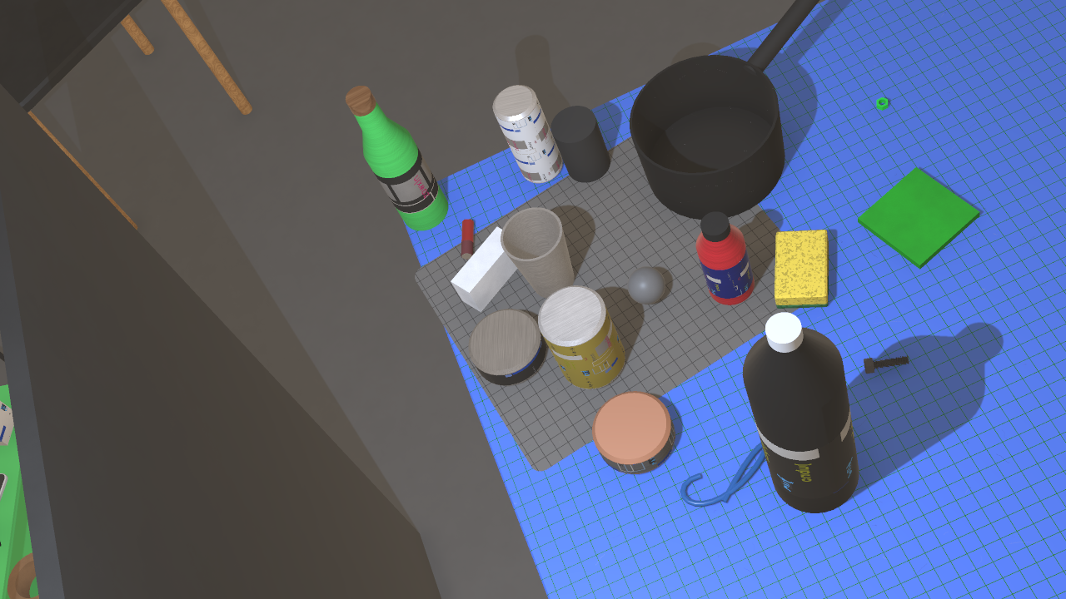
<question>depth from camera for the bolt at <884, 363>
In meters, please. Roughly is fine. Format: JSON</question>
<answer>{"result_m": 1.4}</answer>
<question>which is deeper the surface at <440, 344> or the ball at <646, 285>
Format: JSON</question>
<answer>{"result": "surface at <440, 344>"}</answer>
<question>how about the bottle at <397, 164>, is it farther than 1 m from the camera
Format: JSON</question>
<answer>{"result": true}</answer>
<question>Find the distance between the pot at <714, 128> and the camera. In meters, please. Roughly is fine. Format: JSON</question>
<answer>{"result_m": 1.6}</answer>
